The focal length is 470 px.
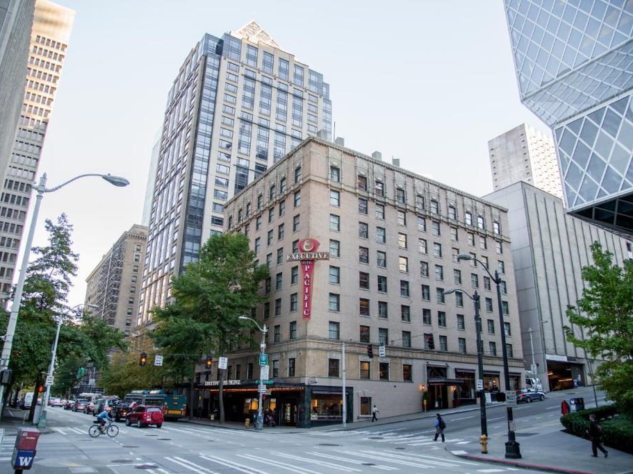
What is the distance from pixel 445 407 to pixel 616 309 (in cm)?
3671

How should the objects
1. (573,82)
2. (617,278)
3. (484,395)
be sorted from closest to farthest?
(617,278), (484,395), (573,82)

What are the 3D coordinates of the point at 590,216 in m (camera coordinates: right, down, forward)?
(22.53, -1.66, 39.12)

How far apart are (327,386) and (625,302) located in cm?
2937

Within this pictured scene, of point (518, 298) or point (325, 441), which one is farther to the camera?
point (518, 298)

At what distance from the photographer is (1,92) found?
27.3 meters

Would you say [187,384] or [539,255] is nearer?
[187,384]

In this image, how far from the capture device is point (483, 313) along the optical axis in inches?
2352

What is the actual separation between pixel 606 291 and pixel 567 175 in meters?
23.0

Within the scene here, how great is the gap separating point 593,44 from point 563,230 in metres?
47.8

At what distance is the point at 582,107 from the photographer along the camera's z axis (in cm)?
3951

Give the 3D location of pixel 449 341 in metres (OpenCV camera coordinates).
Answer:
(15.39, 12.11, 54.82)

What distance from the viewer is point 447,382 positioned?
51.4 meters

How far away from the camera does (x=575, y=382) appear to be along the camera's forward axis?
70.0m

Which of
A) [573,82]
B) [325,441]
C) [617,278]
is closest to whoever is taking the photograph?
[617,278]

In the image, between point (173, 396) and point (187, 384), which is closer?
point (173, 396)

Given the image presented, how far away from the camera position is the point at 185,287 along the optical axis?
4697 centimetres

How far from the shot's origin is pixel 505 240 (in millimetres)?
67066

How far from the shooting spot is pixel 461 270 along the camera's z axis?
59.3 metres

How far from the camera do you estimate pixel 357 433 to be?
3554 centimetres

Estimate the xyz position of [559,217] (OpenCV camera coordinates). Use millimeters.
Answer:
(41414, -3323, 81004)

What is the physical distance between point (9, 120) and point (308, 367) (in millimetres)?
35151

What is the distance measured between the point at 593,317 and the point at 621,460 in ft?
19.3
